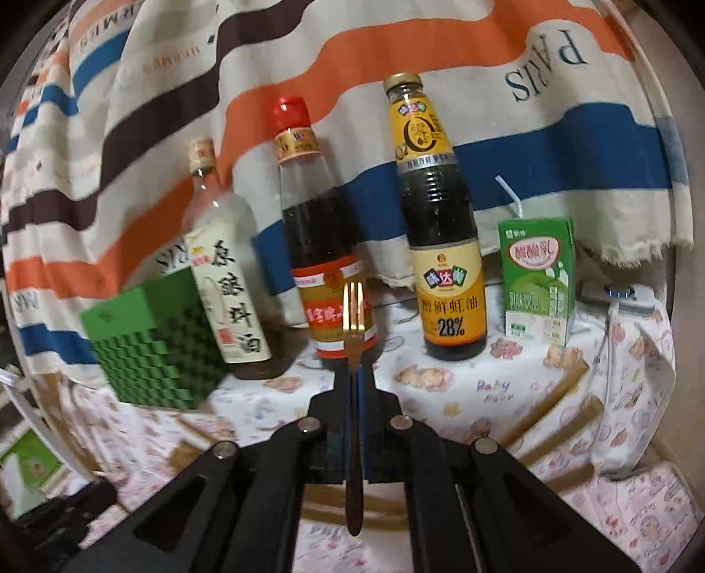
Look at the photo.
So which is further, the surface at [436, 426] or the surface at [317, 135]?
a: the surface at [436, 426]
b: the surface at [317, 135]
b
What's the depth of the surface at [399, 259] in this frame?
a: 43.4 centimetres
b: 13.5 centimetres
c: 24.2 centimetres
c
Measure the surface at [399, 259] to the surface at [257, 463], straight line.
a: 20.5 centimetres
b: 44.6 centimetres
c: 4.3 centimetres
d: 9.4 centimetres
a
what depth is the surface at [451, 245] at
a: 8.8 centimetres
b: 4.1 centimetres
c: 19.0 centimetres
c
depth from camera for the surface at [304, 451]
a: 13.8 centimetres
b: 52.3 centimetres
c: 26.9 centimetres
d: 7.1 centimetres
d
What's the camera depth reading for the surface at [257, 463]?
a: 13.0 centimetres
b: 18.5 centimetres
c: 9.2 centimetres
d: 6.5 centimetres
d
